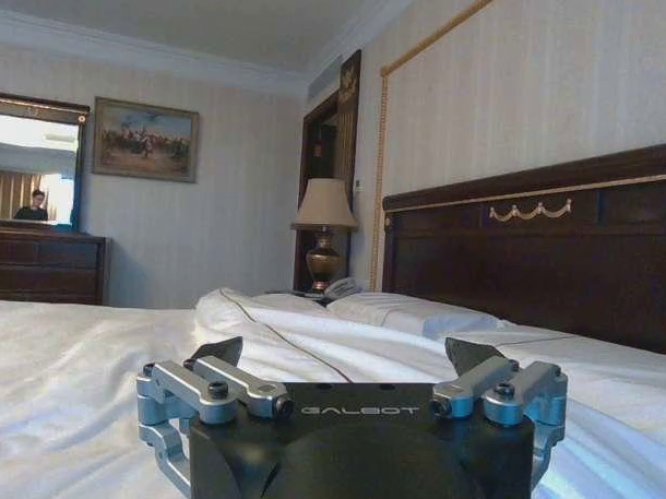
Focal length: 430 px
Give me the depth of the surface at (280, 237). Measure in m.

Around 3.87 m.

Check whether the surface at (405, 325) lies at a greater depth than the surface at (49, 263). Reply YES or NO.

NO.

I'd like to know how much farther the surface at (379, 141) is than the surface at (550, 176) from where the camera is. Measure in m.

Around 1.17 m.

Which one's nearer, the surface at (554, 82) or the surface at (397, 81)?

The surface at (554, 82).

